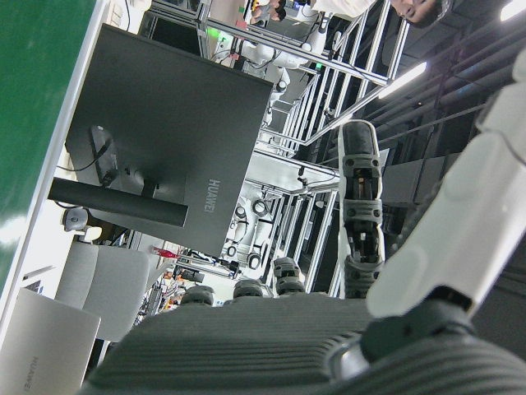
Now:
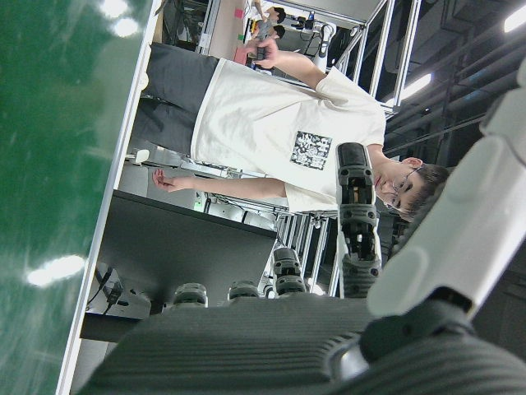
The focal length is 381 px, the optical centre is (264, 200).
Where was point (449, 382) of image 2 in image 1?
on the gripper
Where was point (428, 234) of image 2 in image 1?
on the gripper
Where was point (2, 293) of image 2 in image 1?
out of view
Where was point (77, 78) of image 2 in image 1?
out of view
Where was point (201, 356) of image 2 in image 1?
on the gripper
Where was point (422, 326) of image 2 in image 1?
on the gripper
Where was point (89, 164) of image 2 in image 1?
out of view
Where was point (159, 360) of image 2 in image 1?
on the gripper
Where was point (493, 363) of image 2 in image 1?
on the gripper
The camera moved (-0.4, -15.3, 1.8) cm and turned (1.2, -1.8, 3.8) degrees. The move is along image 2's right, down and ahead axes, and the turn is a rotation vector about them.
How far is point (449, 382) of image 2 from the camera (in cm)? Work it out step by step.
Same point in image 1: it moves with the camera, so can't triangulate
Depth by eye: about 6.5 cm
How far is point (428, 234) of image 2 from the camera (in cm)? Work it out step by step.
Same point in image 1: it moves with the camera, so can't triangulate
Depth by eye: about 8.1 cm
